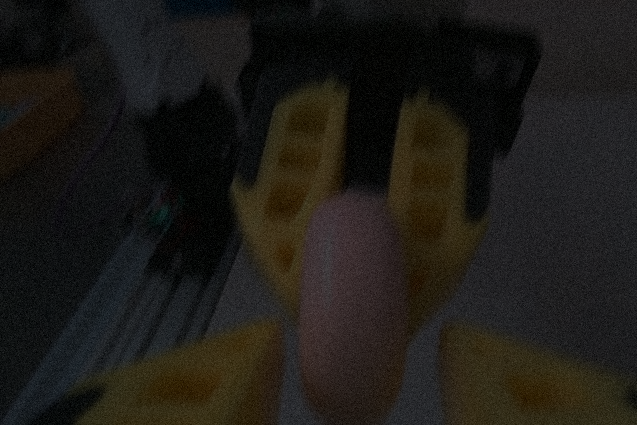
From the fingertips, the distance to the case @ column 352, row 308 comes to 2.1 cm.
